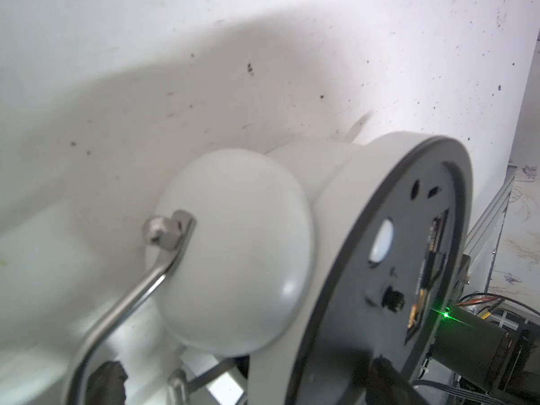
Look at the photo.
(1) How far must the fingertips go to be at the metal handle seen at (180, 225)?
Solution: About 5.3cm
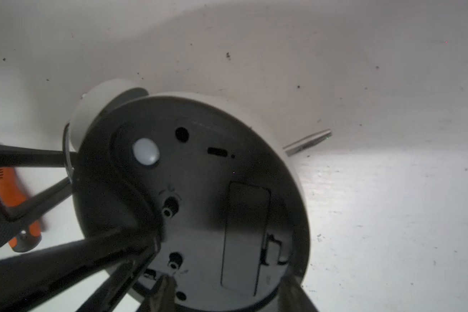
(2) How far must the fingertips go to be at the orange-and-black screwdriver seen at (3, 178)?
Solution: About 21.6cm
